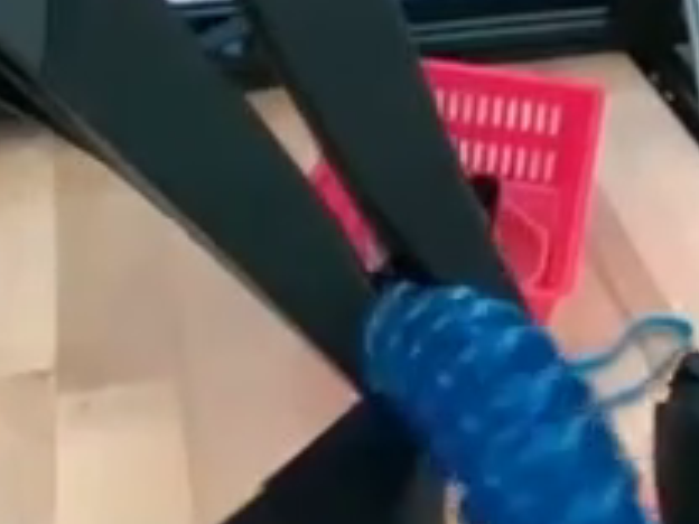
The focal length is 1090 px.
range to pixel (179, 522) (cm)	38
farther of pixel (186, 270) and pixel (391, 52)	pixel (186, 270)
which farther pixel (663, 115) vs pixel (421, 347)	pixel (663, 115)
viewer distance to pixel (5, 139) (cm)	55
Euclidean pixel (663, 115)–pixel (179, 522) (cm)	33
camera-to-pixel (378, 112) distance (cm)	9
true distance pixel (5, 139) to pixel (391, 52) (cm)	49
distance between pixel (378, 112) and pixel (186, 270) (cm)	39
